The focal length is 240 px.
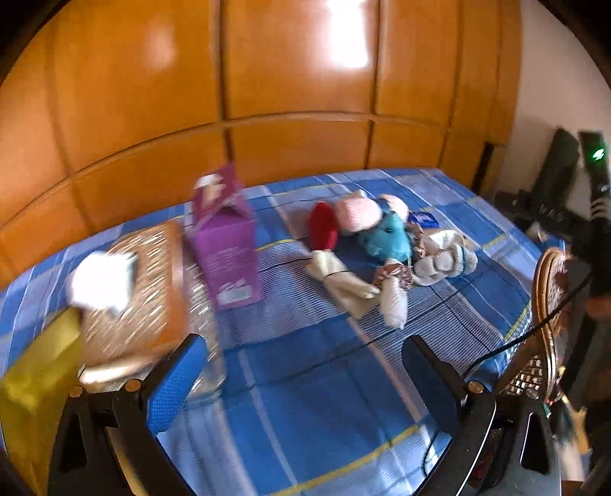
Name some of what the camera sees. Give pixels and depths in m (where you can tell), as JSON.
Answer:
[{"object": "blue plaid bed", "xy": [306, 382], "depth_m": 0.214}, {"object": "wicker basket", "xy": [153, 290], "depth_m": 0.159}, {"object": "teal plush toy", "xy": [386, 237], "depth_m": 0.321}, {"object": "cream cloth", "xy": [344, 279], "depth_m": 0.286}, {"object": "yellow box", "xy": [38, 382]}, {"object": "purple carton", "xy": [225, 244], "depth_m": 0.213}]

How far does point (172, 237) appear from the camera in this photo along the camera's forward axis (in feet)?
0.685

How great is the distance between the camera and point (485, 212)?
51.4 cm

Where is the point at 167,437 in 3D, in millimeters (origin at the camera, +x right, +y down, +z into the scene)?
(-135, 169, 157)

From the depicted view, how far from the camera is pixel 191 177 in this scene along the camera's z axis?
45.9cm

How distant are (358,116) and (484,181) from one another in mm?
912

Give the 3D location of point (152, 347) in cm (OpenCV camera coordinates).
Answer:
(-10.4, 5.5, 13.0)

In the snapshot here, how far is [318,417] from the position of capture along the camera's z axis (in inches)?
7.38

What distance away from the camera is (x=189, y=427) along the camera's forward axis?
0.168m

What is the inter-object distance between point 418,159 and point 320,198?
1.630ft

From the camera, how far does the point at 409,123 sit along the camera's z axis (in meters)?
0.585

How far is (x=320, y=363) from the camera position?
9.06 inches

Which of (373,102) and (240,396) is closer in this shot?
(240,396)

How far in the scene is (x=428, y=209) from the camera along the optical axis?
48.5cm

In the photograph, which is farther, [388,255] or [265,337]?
[388,255]

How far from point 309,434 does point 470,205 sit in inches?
26.56

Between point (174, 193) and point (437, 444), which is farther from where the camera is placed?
point (174, 193)

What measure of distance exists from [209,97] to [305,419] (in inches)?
21.62
